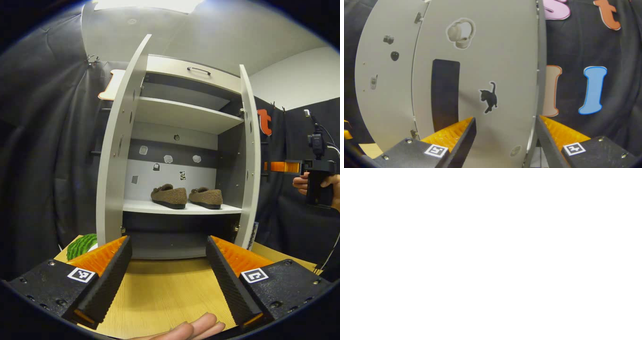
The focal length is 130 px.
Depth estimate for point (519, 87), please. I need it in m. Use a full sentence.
Point (519, 87) lies at roughly 0.258 meters from the camera.
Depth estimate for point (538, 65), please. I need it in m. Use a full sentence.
Point (538, 65) lies at roughly 0.283 meters from the camera.
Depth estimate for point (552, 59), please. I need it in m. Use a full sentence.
Point (552, 59) lies at roughly 0.576 meters from the camera.
